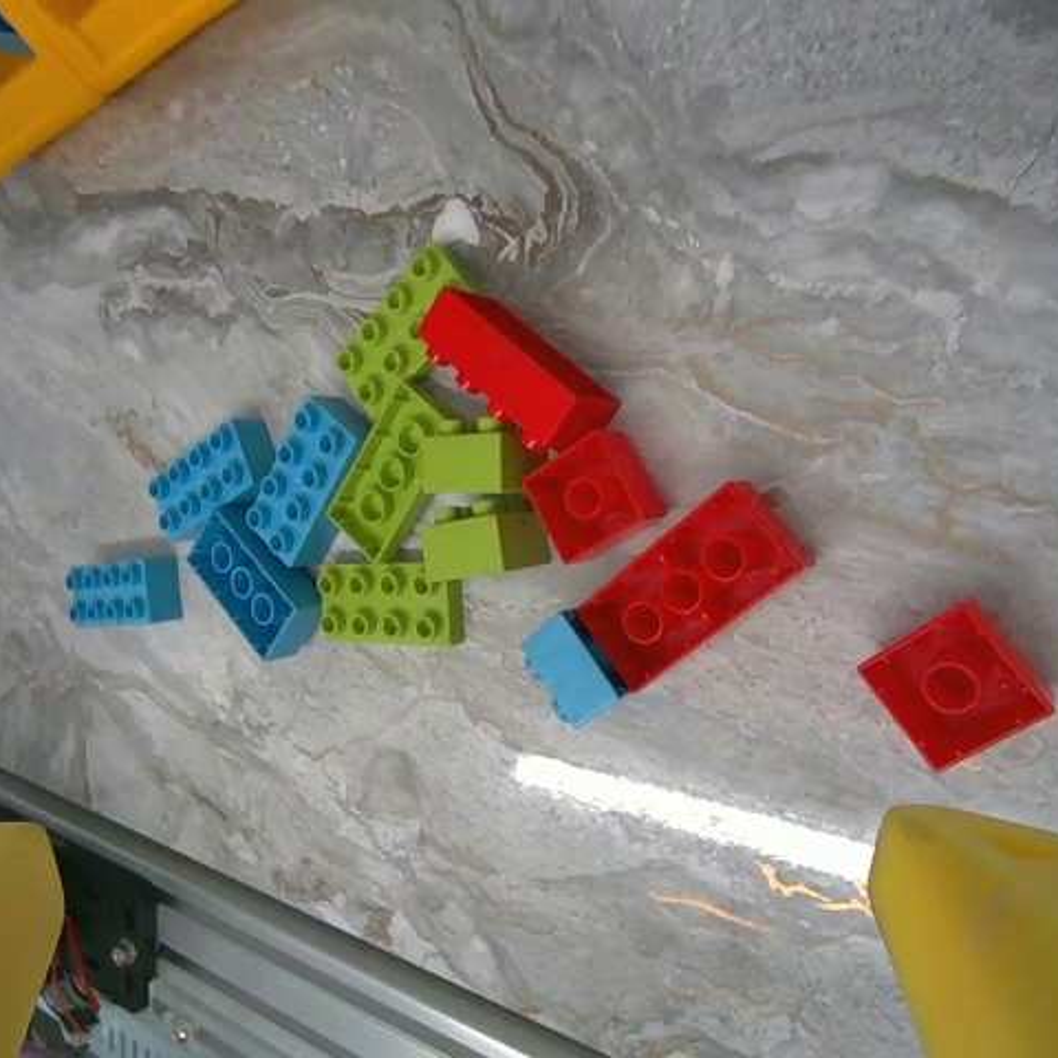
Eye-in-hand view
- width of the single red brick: 3.3 cm
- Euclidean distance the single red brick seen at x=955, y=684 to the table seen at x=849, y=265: 11.7 cm
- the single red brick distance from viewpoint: 21.3 cm
